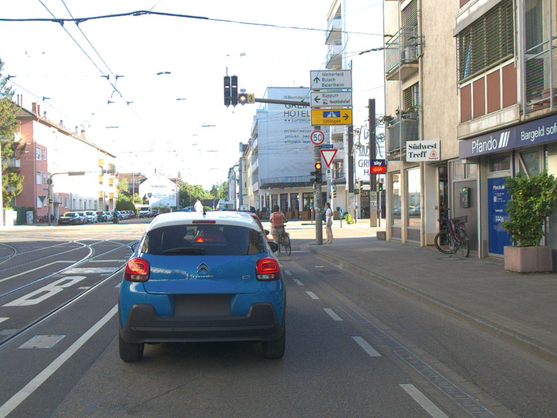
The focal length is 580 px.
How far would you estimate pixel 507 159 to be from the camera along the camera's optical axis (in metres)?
15.0

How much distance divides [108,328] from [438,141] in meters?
12.8

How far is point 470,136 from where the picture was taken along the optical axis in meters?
14.5

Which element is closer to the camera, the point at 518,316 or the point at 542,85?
the point at 518,316

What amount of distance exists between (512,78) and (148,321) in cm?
990

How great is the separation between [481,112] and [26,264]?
12828mm

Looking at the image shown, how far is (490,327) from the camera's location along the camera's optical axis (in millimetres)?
7309

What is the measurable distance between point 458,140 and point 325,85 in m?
8.08

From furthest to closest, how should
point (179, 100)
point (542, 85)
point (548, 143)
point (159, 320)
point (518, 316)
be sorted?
point (179, 100)
point (548, 143)
point (542, 85)
point (518, 316)
point (159, 320)

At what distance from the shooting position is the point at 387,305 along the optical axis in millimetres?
9452

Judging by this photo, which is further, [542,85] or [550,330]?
[542,85]

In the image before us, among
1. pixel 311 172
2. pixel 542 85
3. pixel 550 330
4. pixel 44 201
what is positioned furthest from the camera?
pixel 311 172

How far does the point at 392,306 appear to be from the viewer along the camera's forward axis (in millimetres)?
9234

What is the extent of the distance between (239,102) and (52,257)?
9.07m

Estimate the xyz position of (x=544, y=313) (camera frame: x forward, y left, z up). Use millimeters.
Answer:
(7669, -3473, -1305)

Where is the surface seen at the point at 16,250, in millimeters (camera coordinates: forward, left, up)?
(22579, 10297, -1550)

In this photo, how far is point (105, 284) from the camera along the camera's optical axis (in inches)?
461

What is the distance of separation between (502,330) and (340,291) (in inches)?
174

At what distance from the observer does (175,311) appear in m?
5.48

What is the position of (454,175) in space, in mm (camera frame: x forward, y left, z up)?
(16918, -5106, 916)

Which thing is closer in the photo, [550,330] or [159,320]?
[159,320]

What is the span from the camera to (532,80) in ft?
38.0

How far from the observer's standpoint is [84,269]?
14.6m
